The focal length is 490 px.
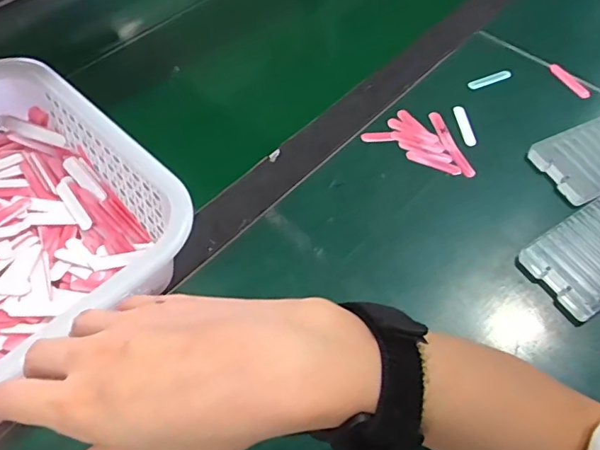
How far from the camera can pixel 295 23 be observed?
2.14 metres

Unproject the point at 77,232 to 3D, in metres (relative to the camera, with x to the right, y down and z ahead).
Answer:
(-0.174, 0.006, 0.388)

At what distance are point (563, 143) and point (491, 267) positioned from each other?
132mm

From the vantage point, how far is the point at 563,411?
233 millimetres

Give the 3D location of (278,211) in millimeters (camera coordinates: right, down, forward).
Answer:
(-18, -11, 413)

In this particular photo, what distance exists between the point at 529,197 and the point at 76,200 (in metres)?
0.37

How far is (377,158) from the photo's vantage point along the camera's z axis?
17.26 inches

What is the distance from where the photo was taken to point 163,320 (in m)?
0.18

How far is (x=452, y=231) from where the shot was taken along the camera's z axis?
39.3 cm

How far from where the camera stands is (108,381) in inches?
6.73

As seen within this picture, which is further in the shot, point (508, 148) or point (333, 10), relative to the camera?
point (333, 10)

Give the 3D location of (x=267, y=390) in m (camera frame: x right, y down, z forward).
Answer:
(-0.010, 0.054, 0.159)

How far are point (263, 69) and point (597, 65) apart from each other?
5.912ft

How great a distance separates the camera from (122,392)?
0.551 ft

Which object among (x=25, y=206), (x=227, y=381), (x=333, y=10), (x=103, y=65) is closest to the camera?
(x=227, y=381)

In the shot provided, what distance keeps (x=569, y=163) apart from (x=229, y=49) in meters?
2.28

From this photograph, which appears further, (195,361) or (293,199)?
(293,199)

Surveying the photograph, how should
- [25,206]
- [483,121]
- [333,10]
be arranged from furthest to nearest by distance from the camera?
[333,10] → [483,121] → [25,206]

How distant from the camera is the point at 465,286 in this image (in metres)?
0.36

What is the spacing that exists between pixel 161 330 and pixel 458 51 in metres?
0.45

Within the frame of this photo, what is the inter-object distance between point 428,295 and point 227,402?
23.2cm

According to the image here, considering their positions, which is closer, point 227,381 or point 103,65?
point 227,381

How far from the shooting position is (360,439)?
0.584ft
